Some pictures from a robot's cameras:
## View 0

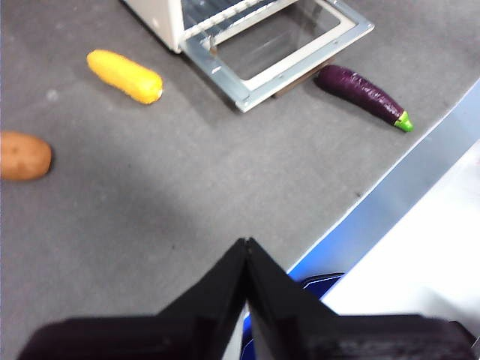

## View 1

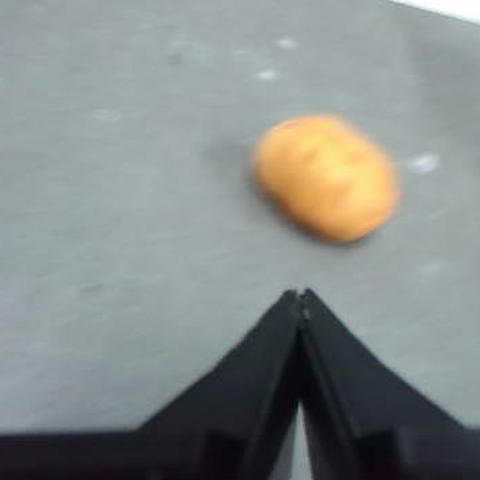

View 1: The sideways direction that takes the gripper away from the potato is left.
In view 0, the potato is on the left.
